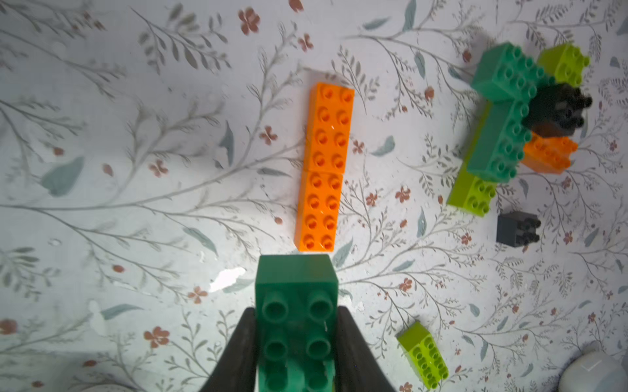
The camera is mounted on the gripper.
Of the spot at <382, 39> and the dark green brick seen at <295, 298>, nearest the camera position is the dark green brick seen at <295, 298>.
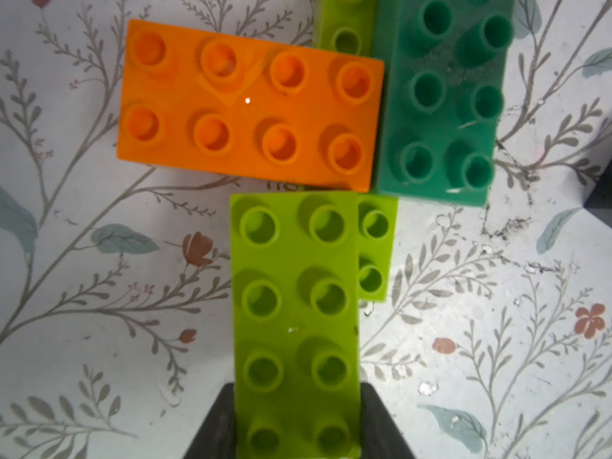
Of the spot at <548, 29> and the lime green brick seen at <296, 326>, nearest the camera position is the lime green brick seen at <296, 326>.
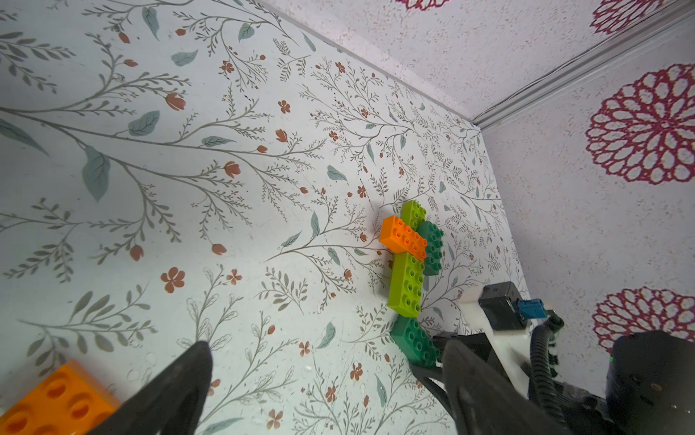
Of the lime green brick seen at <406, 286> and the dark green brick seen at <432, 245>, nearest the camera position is the lime green brick.
